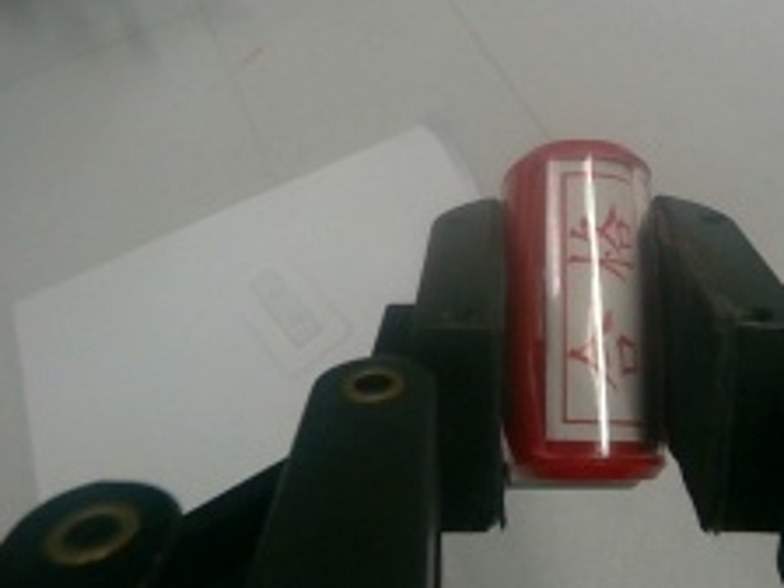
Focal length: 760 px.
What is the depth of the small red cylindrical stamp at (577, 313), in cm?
9.9
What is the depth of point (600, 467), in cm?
8.7
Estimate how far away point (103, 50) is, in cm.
30.9
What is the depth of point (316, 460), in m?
0.060
